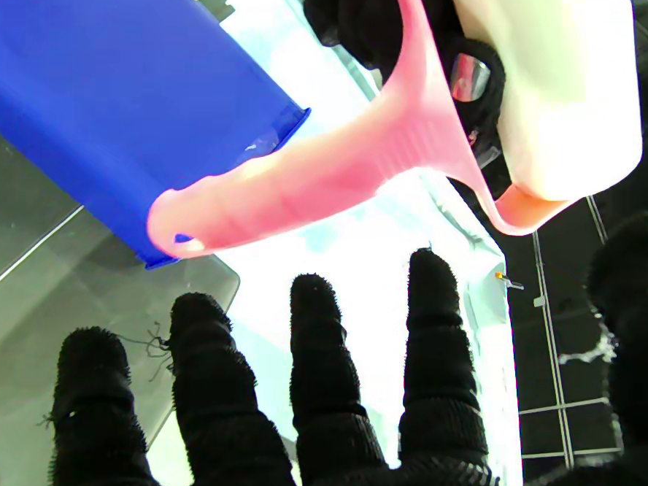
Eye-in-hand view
[request] What is the true 3D distance from the spot at <260, 254> to the spot at <177, 444>?
[A] 0.280 m [B] 0.182 m [C] 0.118 m
[reply] A
[request] Need depth of the spot at <557, 417> from the camera.
[A] 5.073 m [B] 2.412 m [C] 1.147 m [D] 10.668 m
[reply] B
[request] Looking at this photo, is the spot at <260, 254> or the spot at <552, 434> farther from where the picture was taken?
[A] the spot at <552, 434> [B] the spot at <260, 254>
[reply] A
[request] How far does the camera sit from the spot at <155, 319>?
[A] 0.497 m [B] 0.981 m
[reply] A
[request] From where this photo was taken, how far away is the spot at <177, 444>?
[A] 0.645 m [B] 0.460 m
[reply] B
